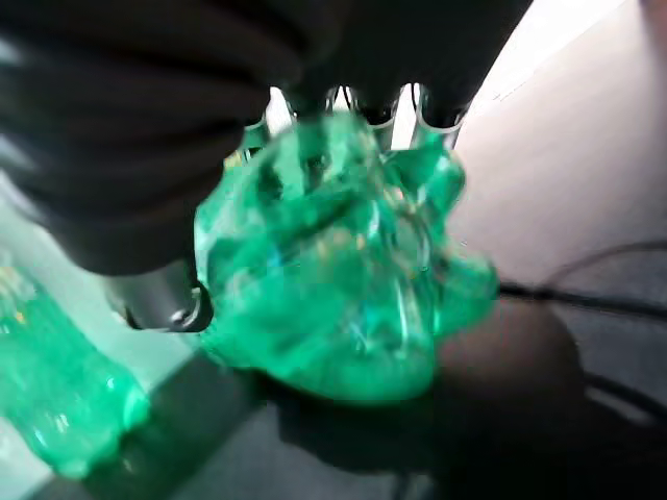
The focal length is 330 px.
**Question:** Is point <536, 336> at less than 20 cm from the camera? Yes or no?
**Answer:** Yes

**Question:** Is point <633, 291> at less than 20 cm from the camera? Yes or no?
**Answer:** Yes

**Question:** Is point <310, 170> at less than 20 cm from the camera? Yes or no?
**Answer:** Yes

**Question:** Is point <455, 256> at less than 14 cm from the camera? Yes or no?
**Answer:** Yes

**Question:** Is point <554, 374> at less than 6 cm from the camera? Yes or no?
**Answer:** No

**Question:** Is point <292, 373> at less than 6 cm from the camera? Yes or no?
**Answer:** No

